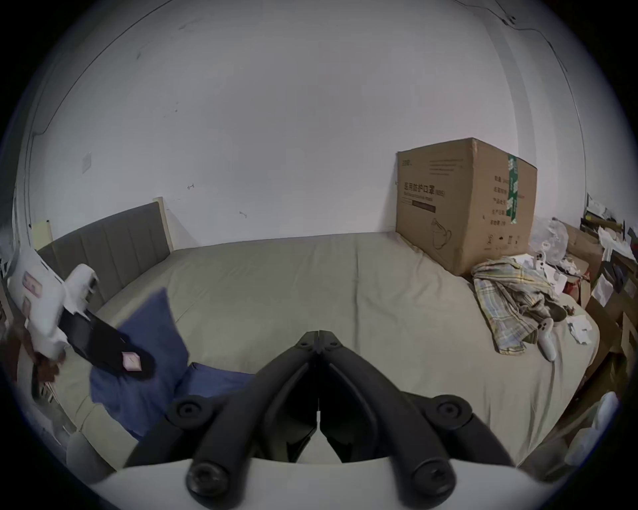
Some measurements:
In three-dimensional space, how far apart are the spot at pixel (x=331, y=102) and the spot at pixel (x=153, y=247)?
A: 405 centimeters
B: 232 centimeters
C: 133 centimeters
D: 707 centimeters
C
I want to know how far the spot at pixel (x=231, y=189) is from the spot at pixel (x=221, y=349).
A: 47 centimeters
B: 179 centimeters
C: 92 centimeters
C
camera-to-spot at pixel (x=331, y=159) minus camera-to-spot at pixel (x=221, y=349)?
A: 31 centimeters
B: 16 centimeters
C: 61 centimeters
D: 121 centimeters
C
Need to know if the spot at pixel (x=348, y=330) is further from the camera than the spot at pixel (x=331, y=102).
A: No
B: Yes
A
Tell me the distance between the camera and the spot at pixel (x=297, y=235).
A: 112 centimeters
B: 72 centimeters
A
